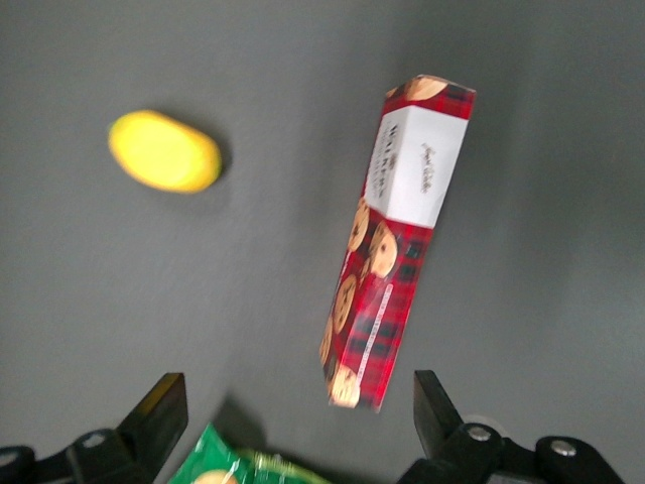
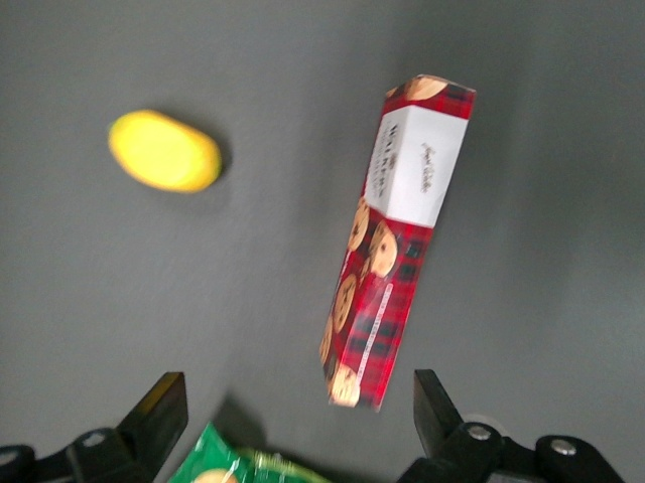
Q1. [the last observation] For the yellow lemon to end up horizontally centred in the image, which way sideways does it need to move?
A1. right

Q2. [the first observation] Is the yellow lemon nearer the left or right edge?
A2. left

